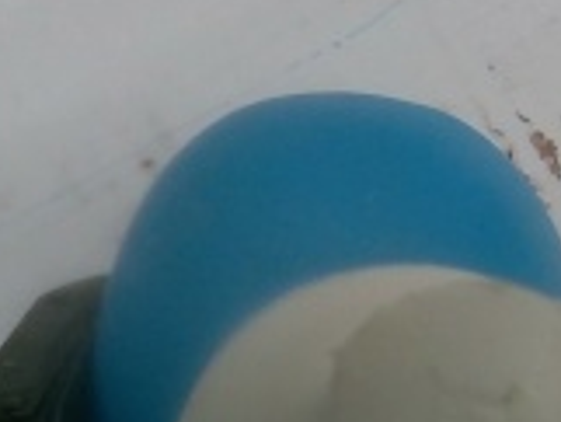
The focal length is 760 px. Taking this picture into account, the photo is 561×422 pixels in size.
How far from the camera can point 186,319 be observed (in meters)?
0.075

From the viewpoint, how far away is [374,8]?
24.4cm

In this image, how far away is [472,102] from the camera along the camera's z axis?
0.244 metres

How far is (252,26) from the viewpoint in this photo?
24.1 centimetres

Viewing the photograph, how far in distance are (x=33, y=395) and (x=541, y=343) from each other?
0.153 ft

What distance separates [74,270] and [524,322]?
191 mm

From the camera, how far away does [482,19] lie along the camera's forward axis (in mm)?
247

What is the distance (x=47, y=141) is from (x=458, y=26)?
0.437 feet

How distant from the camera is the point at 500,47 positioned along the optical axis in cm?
24.6

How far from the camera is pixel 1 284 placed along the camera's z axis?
0.229m

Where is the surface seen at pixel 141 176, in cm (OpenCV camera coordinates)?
(-4.3, -1.0, 23.5)

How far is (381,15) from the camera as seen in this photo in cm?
24.4

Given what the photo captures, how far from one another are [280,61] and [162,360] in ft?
0.580

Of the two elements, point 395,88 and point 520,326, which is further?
point 395,88

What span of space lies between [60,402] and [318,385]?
32mm

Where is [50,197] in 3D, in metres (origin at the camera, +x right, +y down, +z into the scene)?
(-0.071, -0.004, 0.233)

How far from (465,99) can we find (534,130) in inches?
0.96

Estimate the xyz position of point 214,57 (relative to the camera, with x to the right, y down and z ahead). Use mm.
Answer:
(-21, -47, 239)

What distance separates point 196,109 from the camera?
0.238m
